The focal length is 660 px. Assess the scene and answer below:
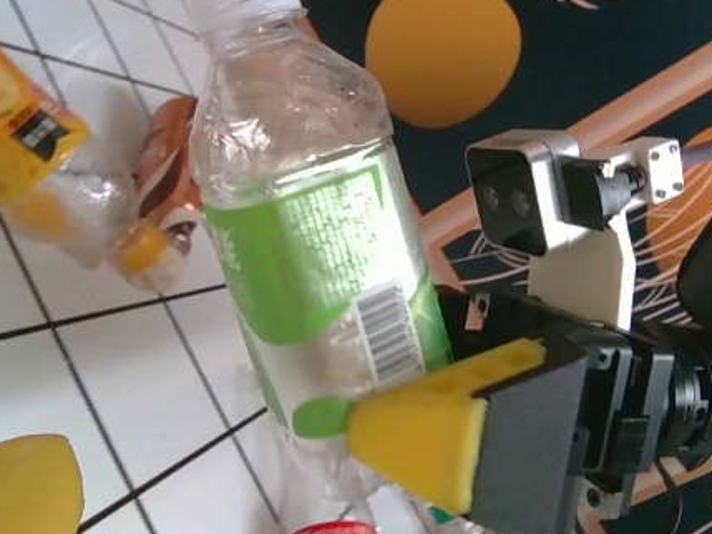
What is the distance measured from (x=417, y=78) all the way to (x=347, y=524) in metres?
0.510

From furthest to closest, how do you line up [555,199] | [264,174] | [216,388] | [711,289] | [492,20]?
[492,20] → [216,388] → [711,289] → [555,199] → [264,174]

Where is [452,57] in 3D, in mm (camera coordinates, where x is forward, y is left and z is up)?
(727, -109, 238)

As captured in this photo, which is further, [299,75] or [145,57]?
[145,57]

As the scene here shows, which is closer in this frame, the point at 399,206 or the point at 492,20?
the point at 399,206

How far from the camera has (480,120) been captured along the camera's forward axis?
725 mm

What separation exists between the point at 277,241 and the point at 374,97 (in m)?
0.050

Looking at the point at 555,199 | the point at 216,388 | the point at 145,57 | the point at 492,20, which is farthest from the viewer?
the point at 492,20

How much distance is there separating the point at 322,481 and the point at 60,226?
0.241 metres

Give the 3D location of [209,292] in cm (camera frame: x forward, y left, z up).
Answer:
(50.8, 11.1, -1.9)

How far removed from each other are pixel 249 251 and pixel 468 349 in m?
0.113

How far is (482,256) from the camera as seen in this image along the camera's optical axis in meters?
0.739

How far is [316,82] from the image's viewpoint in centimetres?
17.8

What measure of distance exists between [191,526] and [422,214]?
464mm

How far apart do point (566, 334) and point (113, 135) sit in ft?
1.327

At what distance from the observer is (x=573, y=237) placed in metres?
0.229

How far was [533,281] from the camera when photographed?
262 millimetres

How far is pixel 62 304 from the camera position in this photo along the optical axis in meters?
0.374

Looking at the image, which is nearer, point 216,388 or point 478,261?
point 216,388

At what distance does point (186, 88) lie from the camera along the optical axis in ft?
2.140

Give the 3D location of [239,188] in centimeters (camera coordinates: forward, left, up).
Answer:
(17.6, 3.1, 2.1)

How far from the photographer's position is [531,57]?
700mm

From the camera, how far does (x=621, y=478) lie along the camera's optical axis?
213 millimetres
